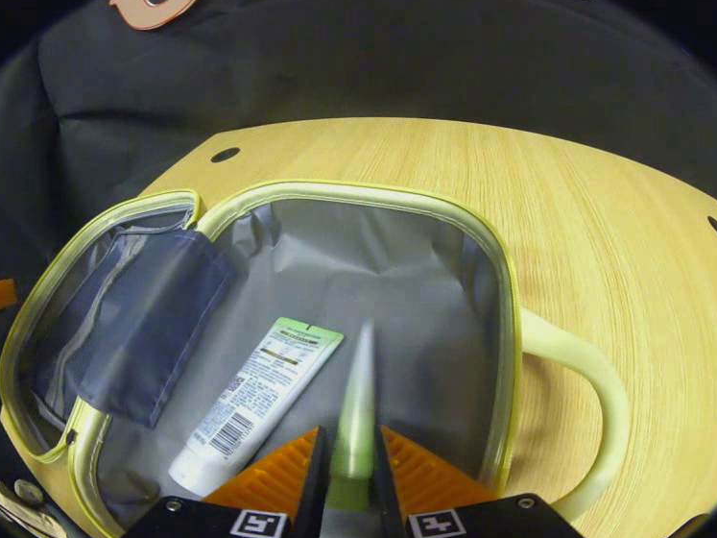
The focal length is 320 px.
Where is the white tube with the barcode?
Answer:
The tube with the barcode is lying inside the open case with the grey lining.
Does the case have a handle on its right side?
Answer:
Yes, a pale curved one.
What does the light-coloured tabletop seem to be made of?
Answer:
It seems to be made of wood or a wood-look laminate.
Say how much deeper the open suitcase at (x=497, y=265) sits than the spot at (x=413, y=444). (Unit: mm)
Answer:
38
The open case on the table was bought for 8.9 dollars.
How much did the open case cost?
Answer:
The open case cost 8.9 dollars.
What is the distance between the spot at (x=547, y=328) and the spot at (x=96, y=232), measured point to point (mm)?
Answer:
430
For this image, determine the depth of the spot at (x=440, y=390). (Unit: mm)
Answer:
166
